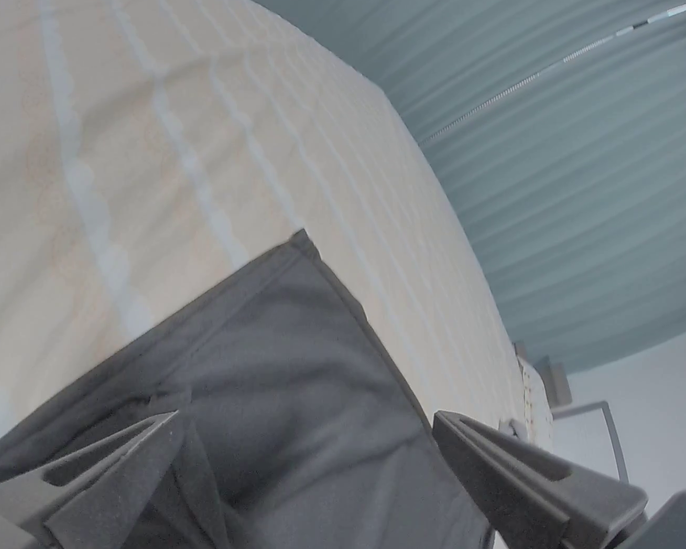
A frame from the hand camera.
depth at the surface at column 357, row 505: 15.6cm
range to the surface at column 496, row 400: 60.0cm
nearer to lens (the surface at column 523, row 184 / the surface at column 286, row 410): The surface at column 286, row 410
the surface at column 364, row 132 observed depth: 53.0cm
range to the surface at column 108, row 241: 10.4cm
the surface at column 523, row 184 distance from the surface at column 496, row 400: 116.9cm
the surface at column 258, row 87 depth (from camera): 27.2cm
